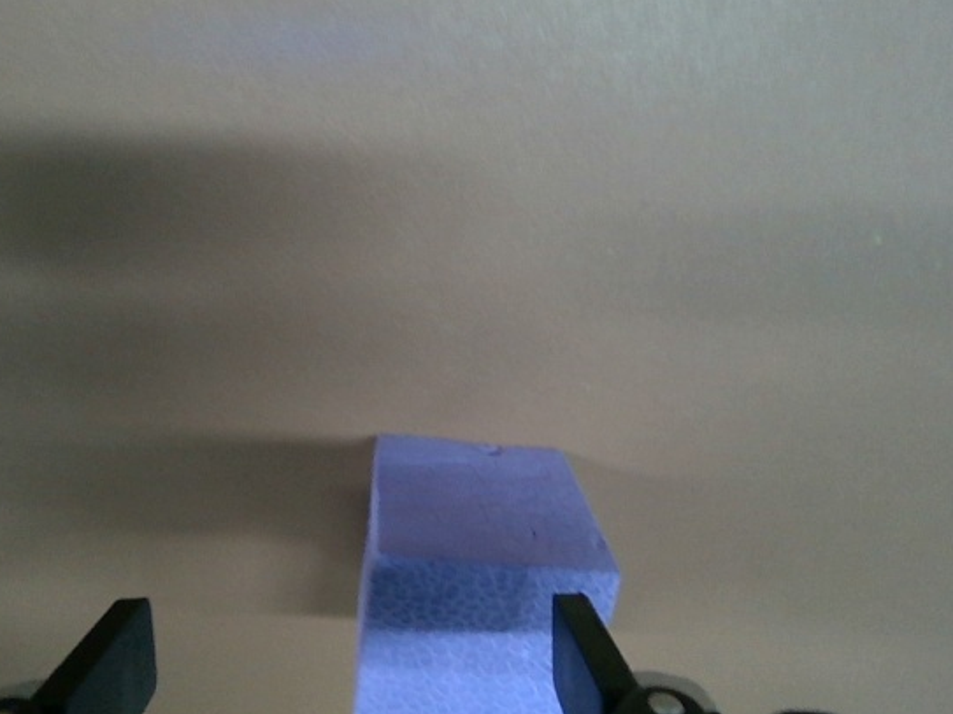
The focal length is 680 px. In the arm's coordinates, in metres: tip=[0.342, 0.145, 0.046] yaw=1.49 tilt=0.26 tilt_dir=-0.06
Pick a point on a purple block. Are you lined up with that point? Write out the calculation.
Purple block: pixel (483, 530)
Where the gripper would land: (354, 604)
Offset right in the picture ≈ 0.032 m
Offset up in the picture ≈ 0.015 m
Picture right, in the arm's axes = (cos(yaw), sin(yaw)) = (cos(1.49), sin(1.49)) = (0.081, 0.997)
Picture up, in the arm's axes = (-sin(yaw), cos(yaw)) = (-0.997, 0.081)
Move = offset right × picture right + offset up × picture up = 0.032 × (0.081, 0.997) + 0.015 × (-0.997, 0.081) = (-0.012, 0.033) m
New position = tip + move = (0.342, 0.145) + (-0.012, 0.033) = (0.330, 0.178) m
Distance to move = √((-0.012)² + 0.033²) = 0.035 m
Lined up (within 0.02 m)? 0.035 ≥ 0.02, so no
